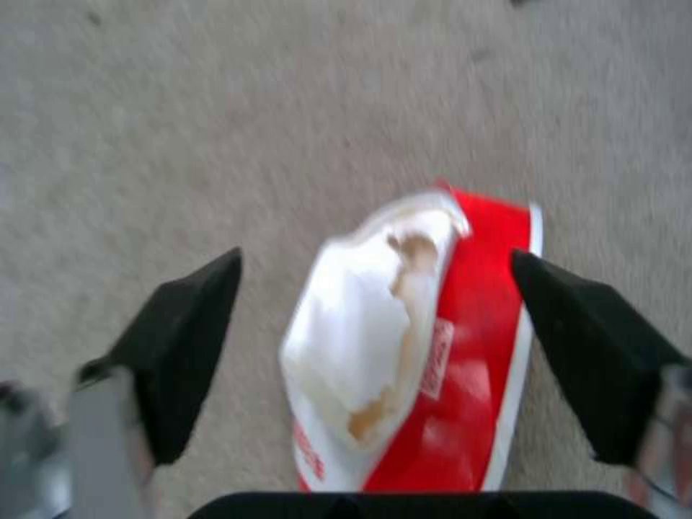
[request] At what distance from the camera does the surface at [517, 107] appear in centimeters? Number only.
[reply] 18.7
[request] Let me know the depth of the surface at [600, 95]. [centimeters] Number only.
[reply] 18.8
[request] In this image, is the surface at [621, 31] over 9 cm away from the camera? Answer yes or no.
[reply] yes
